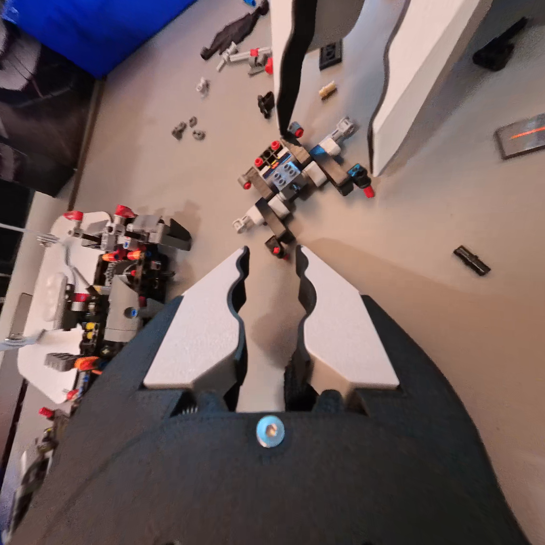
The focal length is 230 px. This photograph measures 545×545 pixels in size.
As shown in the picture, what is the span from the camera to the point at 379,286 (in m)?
0.128

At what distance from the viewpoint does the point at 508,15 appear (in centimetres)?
12.1

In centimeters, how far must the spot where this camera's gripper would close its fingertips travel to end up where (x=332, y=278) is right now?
5.8

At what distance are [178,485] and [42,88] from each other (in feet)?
1.667

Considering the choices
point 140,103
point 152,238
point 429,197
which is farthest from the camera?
point 140,103

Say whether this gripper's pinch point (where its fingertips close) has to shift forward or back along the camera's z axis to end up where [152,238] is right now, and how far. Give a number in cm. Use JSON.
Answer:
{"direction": "forward", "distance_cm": 3.1}

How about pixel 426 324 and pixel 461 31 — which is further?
pixel 426 324

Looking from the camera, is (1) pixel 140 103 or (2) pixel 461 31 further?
(1) pixel 140 103

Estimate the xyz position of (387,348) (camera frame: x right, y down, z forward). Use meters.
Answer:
(0.036, 0.024, 0.072)

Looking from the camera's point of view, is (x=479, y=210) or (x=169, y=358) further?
(x=479, y=210)

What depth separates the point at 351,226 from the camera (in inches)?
5.56

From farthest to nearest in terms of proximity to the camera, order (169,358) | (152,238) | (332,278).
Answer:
(152,238)
(332,278)
(169,358)

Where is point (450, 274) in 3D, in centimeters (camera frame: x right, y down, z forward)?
(8.9, 0.1, 11.4)

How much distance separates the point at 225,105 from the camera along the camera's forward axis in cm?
21.7

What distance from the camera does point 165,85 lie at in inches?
10.77

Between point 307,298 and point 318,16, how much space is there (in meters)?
0.145

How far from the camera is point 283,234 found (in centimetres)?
14.9

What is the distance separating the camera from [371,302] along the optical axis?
0.090 meters

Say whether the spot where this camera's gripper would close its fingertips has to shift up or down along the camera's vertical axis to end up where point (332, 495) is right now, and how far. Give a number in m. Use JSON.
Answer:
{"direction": "down", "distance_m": 0.055}

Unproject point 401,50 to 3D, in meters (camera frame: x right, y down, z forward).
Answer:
(0.048, -0.082, 0.084)

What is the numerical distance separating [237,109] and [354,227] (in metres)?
0.161

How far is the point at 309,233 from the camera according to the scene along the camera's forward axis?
15.4 centimetres

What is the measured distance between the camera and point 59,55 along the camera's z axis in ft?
1.102

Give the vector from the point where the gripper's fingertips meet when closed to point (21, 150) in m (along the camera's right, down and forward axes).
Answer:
(-0.334, -0.147, 0.152)

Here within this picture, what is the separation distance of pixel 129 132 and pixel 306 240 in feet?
0.982

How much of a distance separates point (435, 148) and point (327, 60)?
4.29 inches

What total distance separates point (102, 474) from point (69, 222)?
39.4 centimetres
